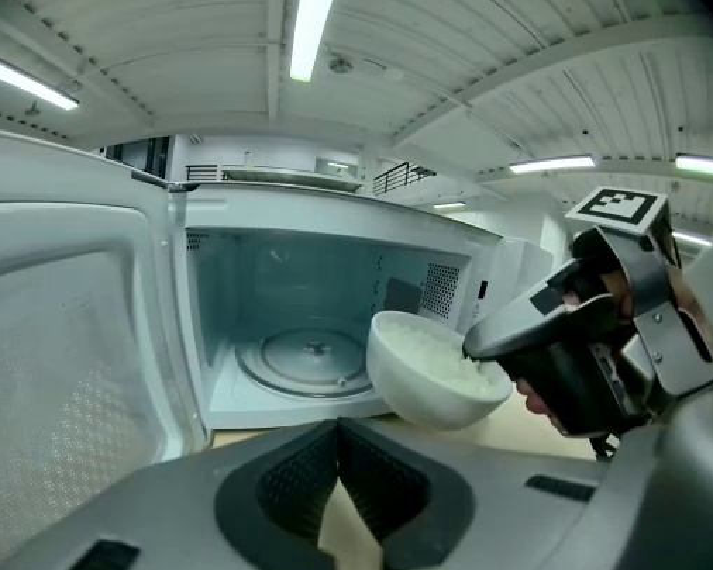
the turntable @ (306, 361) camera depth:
29.7 centimeters
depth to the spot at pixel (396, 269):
39.6 centimeters
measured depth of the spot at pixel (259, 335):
34.3 centimeters
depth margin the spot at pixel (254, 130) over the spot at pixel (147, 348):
258.0 centimeters
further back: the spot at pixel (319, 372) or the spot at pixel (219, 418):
the spot at pixel (319, 372)
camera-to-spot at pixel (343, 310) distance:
47.4 centimeters
